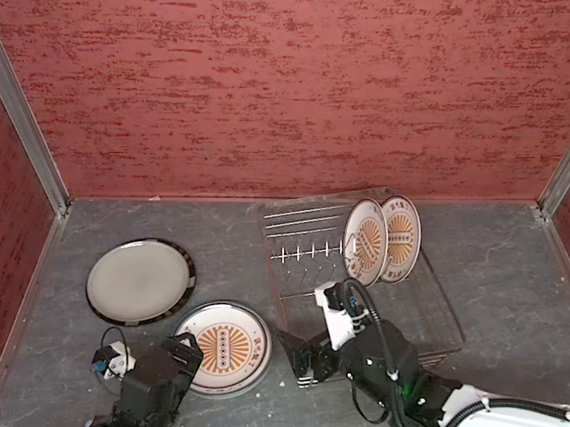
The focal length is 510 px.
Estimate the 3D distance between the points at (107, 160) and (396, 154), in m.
0.673
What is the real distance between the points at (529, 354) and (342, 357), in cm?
48.4
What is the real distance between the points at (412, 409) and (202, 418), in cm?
40.9
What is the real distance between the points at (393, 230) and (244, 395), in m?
0.455
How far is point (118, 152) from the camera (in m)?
1.172
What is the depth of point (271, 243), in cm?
115.7
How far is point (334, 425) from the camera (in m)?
0.893
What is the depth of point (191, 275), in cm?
106.8
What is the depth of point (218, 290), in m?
1.083
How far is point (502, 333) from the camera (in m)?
1.020
